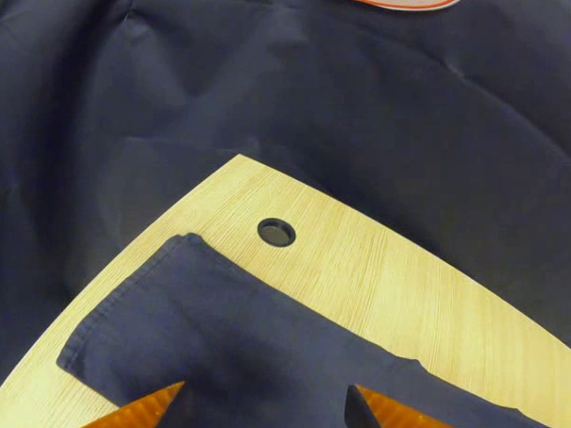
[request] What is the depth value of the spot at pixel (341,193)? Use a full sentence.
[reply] The depth of the spot at pixel (341,193) is 59.8 centimeters.
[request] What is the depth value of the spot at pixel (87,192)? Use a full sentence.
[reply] The depth of the spot at pixel (87,192) is 62.4 centimeters.
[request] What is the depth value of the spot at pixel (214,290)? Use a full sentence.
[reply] The depth of the spot at pixel (214,290) is 31.9 centimeters.
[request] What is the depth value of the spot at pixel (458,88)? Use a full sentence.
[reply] The depth of the spot at pixel (458,88) is 35.6 centimeters.
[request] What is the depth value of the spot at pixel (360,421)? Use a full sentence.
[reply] The depth of the spot at pixel (360,421) is 10.1 centimeters.
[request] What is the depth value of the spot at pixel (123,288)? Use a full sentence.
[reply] The depth of the spot at pixel (123,288) is 28.1 centimeters.
